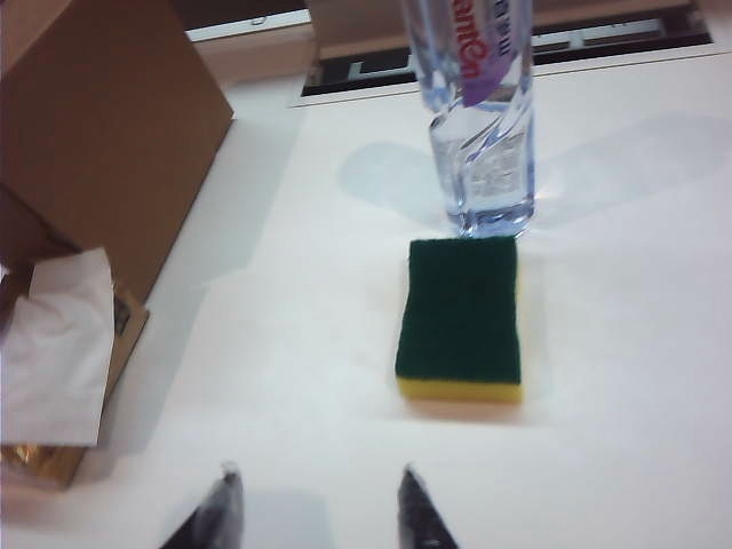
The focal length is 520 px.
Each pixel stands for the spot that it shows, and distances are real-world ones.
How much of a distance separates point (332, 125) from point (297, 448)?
1.008 feet

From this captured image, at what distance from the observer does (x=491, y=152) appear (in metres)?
0.30

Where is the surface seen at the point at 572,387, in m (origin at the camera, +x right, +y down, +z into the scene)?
(0.112, 0.064, 0.292)

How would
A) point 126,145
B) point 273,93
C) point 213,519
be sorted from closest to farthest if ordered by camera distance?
point 213,519
point 126,145
point 273,93

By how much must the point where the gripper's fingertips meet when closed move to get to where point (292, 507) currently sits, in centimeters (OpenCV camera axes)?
(-3.6, 9.4, 19.7)

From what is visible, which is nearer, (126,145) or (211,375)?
(211,375)

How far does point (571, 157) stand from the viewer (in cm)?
39.4

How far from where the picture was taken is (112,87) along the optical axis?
0.38 meters

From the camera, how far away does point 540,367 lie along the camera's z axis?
0.30 meters

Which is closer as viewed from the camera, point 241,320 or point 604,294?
point 604,294

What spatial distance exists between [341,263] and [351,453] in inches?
5.61

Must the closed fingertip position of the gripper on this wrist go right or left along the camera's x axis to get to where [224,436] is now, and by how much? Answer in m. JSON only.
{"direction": "left", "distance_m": 0.084}

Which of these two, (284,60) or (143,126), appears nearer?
(143,126)

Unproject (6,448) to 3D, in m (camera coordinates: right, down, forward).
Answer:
(-0.213, 0.103, 0.302)

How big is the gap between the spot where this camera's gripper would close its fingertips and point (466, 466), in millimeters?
207

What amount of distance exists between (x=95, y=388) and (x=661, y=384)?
1.089ft

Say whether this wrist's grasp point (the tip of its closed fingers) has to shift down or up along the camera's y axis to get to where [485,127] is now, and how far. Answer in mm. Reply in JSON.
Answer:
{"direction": "up", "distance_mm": 117}

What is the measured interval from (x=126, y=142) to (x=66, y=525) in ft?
0.87

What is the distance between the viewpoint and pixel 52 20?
34.2 centimetres

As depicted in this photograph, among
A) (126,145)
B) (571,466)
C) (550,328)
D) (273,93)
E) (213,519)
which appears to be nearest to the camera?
(213,519)

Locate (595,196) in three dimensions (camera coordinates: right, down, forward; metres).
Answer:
(0.156, -0.054, 0.367)

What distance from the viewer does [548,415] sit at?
0.940 ft

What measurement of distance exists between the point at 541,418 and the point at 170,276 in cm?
30.6

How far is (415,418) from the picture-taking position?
12.00 inches

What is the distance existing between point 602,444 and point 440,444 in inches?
3.30

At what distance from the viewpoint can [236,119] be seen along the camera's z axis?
54.5 centimetres

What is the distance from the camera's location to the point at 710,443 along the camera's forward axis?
0.848 feet
